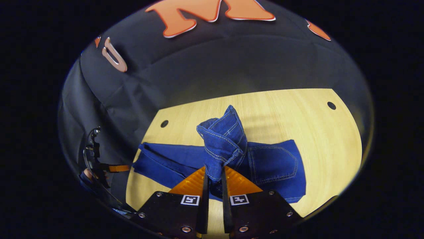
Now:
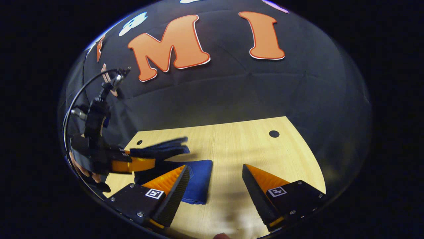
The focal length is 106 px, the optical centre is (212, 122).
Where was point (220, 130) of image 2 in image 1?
[277, 100]
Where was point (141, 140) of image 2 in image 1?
[166, 121]
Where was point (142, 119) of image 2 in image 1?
[164, 92]
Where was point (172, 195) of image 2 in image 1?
on the gripper
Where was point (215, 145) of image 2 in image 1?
[279, 119]
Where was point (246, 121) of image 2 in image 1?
[300, 92]
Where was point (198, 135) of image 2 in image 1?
[253, 106]
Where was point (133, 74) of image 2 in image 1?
[153, 30]
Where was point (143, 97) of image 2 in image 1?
[168, 59]
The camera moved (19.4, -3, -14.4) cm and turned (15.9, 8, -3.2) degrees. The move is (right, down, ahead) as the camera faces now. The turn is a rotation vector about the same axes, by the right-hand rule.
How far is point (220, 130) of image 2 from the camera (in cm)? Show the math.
In image 1: (277, 100)
Lens distortion: too large to triangulate
Depth ≈ 60.5 cm
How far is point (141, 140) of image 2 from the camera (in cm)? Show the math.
In image 1: (166, 121)
Lens distortion: too large to triangulate
Depth ≈ 64.0 cm
